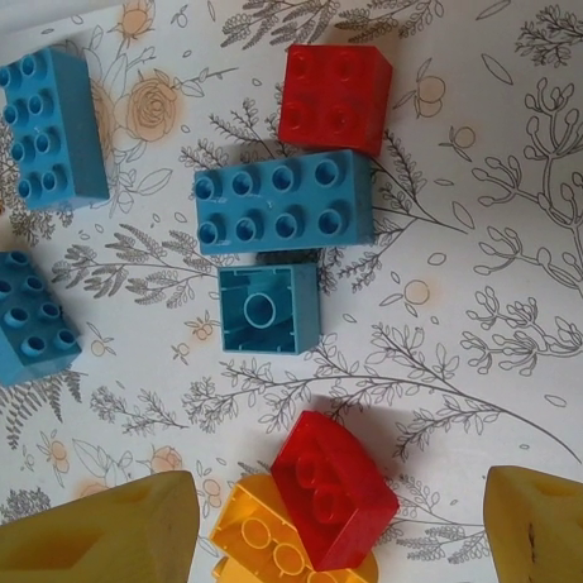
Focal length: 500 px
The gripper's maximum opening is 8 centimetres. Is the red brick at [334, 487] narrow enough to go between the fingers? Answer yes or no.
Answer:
yes
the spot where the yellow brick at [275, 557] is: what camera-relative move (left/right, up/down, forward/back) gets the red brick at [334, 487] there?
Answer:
2.3 centimetres to the left, 3.3 centimetres down, 1.6 centimetres forward
